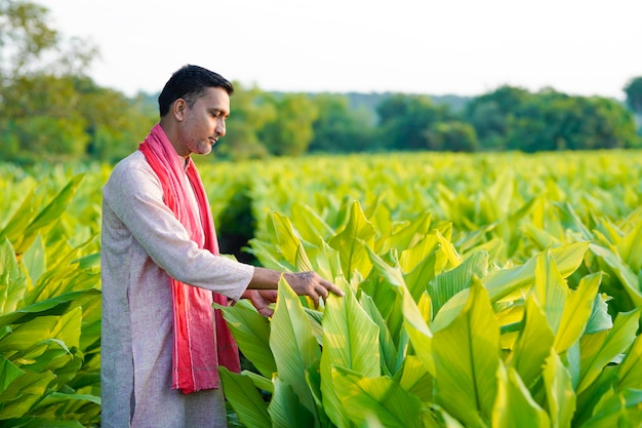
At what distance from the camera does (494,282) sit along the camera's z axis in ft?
6.35

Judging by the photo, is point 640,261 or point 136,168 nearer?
point 136,168

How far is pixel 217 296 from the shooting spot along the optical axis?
2457mm

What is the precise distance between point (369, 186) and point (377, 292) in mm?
6609

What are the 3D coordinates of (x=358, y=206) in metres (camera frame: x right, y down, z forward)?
(0.13, -0.03, 2.65)

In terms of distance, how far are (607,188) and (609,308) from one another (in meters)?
6.05

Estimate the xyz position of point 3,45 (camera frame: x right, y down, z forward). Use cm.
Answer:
(-1230, -652, 2909)

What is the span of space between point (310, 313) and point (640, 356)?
929mm

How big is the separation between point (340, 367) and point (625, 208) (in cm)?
434

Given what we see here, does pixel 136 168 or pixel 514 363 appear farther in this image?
pixel 136 168

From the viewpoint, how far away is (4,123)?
1174 inches

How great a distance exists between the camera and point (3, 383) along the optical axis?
231 cm

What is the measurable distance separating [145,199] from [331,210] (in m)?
2.97

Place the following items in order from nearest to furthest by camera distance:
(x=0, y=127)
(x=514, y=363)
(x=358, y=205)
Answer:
(x=514, y=363) < (x=358, y=205) < (x=0, y=127)

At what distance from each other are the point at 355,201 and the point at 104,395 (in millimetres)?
1036

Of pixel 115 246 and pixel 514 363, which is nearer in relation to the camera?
pixel 514 363

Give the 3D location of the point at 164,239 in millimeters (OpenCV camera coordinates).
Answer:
(-444, 73, 2129)

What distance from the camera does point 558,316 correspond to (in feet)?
5.46

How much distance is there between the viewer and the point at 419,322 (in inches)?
61.4

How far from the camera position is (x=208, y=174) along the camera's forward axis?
562 inches

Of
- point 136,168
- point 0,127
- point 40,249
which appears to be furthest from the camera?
point 0,127

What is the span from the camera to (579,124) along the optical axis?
62562 millimetres

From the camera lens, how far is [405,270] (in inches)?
97.1
